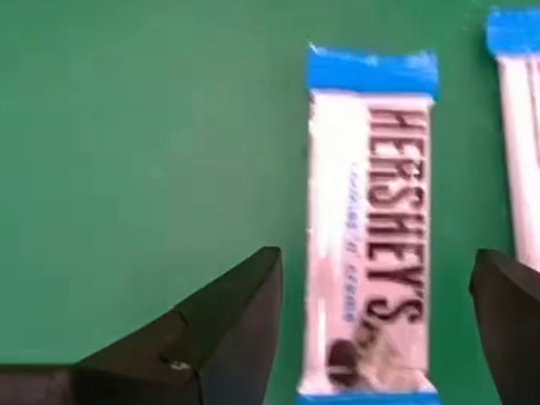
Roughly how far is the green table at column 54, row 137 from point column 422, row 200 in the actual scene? Approximately 0.094 m
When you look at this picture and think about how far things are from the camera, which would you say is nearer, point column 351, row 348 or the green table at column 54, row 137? Point column 351, row 348
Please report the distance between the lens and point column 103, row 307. Approximately 0.126 m
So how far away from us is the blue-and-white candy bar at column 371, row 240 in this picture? Approximately 0.114 m
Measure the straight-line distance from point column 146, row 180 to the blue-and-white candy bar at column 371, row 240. Approximately 0.058 m
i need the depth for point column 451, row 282 Approximately 0.117 m
